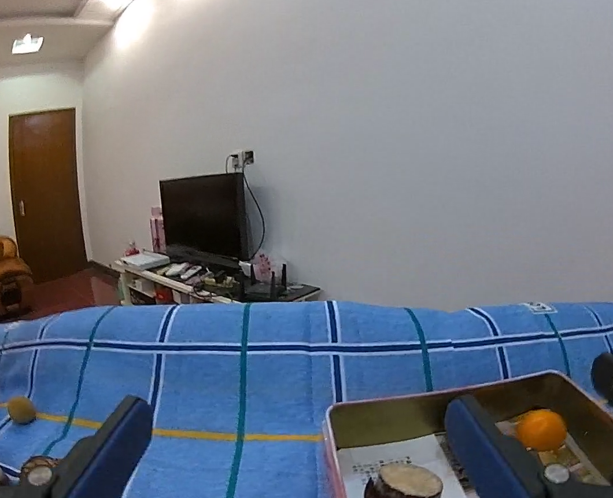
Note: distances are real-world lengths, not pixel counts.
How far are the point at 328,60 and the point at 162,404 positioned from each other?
59.72 inches

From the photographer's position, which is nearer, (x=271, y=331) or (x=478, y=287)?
(x=271, y=331)

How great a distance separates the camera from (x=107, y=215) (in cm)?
324.6

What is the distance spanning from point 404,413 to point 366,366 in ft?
0.224

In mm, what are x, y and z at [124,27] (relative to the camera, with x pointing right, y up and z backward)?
(-1718, 2238, -2618)

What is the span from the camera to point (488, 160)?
1.080 metres

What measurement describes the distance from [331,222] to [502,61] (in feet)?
3.211

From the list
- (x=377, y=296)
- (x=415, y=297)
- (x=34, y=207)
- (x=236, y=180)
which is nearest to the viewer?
(x=415, y=297)

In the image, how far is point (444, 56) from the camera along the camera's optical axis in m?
1.098

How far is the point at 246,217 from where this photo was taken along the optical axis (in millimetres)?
1764

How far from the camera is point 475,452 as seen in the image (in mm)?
78

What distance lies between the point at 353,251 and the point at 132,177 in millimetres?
2181

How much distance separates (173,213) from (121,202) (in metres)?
1.292

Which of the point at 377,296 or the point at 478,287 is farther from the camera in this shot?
the point at 377,296

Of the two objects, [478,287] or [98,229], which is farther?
[98,229]

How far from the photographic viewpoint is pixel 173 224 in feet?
6.880

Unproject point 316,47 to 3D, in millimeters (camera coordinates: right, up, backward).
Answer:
(50, 926, -1432)

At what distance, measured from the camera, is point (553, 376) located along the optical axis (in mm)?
221

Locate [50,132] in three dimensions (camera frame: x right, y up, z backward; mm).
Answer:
(-3033, 1540, -3290)

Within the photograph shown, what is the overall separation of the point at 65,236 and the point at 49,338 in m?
4.251

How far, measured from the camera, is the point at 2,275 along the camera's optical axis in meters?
2.209

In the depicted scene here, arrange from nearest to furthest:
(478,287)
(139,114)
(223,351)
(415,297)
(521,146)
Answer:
1. (223,351)
2. (521,146)
3. (478,287)
4. (415,297)
5. (139,114)

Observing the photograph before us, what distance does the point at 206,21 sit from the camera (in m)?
1.861
